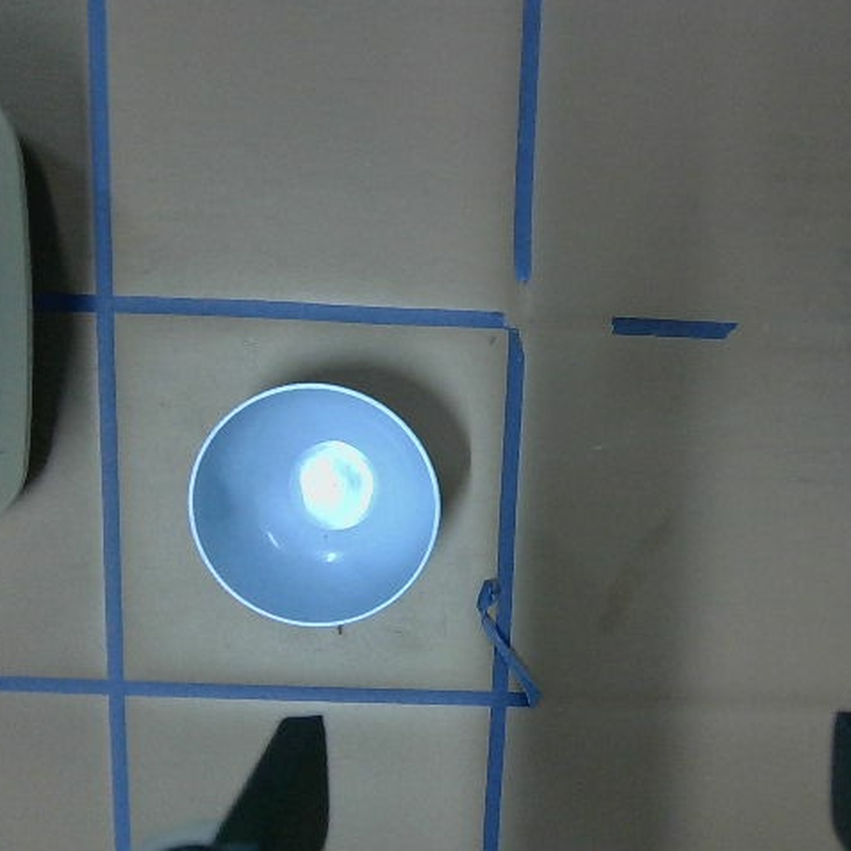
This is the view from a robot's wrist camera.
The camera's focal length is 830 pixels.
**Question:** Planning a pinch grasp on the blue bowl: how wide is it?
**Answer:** 13.6 centimeters

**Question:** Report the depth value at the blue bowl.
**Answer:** 49.6 centimeters

